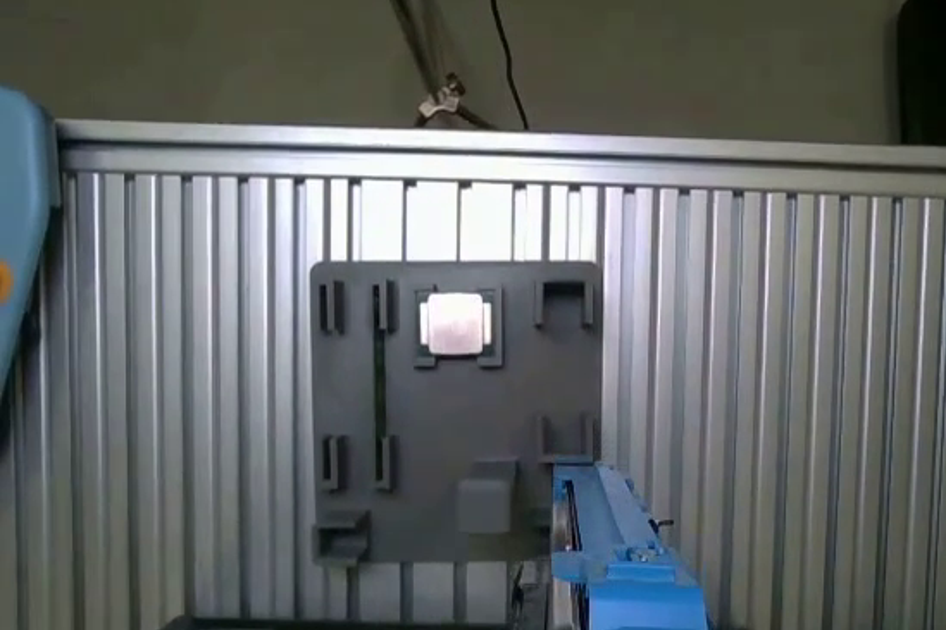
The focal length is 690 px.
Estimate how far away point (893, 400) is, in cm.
51.0
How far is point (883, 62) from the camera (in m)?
1.311
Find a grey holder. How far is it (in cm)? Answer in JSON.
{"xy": [457, 370], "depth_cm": 48.5}
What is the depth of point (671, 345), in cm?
50.0
